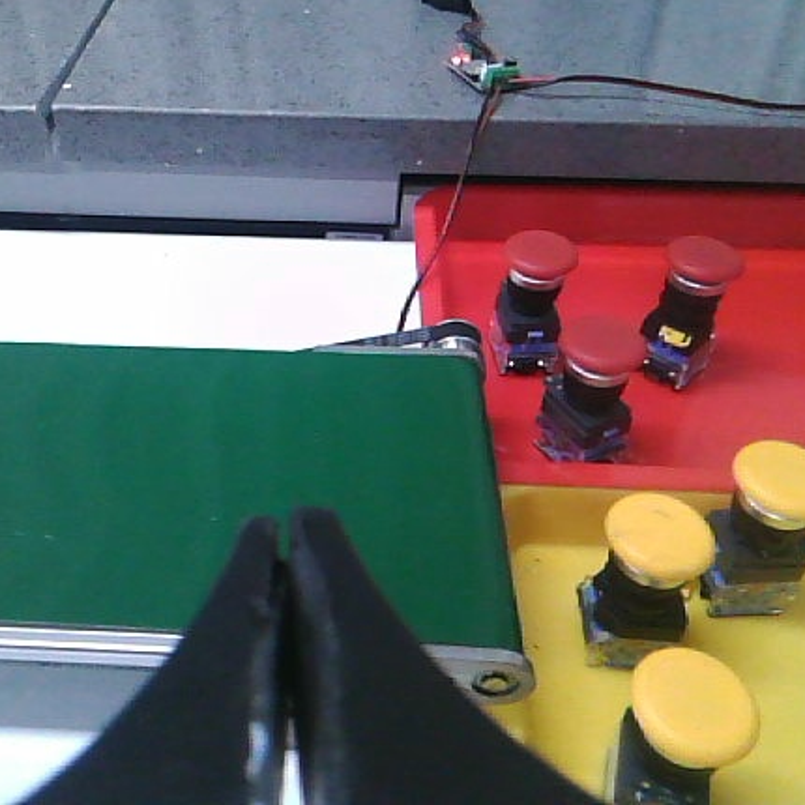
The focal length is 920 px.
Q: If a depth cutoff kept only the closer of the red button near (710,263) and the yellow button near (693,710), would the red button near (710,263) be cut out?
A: yes
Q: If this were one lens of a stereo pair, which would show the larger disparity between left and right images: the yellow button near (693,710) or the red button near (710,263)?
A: the yellow button
